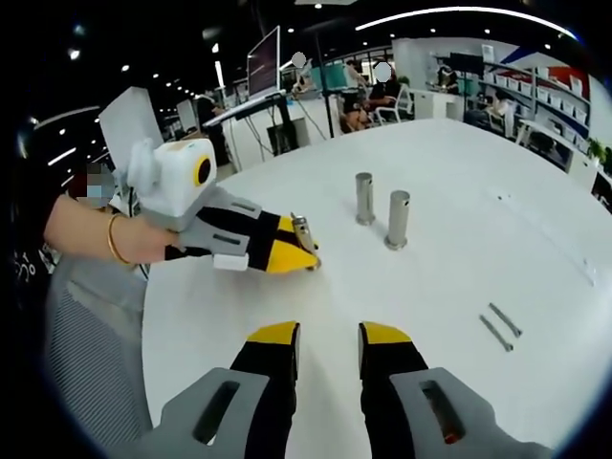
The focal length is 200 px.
Q: Say whether pixel column 292, row 244 is located less than 30 cm from the camera that shot this. Return a boolean.
A: True
Q: Range to pixel column 438, row 111? Tell me briefly.
A: Roughly 246.0 cm from the viewpoint.
Q: camera to pixel column 456, row 312 distance pls
Tell me briefly.
A: Depth: 14.4 cm.
Q: What's the depth to pixel column 191, row 203? Tell me briefly.
A: 14.4 cm or so.
Q: What depth does the camera see pixel column 167, row 251 at? Answer in a sentence.
A: I'd say 16.6 cm.
Q: Give me the range from the camera to pixel column 428, row 80. Answer in a sentence.
A: I'd estimate 331.8 cm.
Q: So how far away from us is pixel column 348, row 129 in this picture? Answer in a sentence.
A: Its depth is about 202.7 cm.
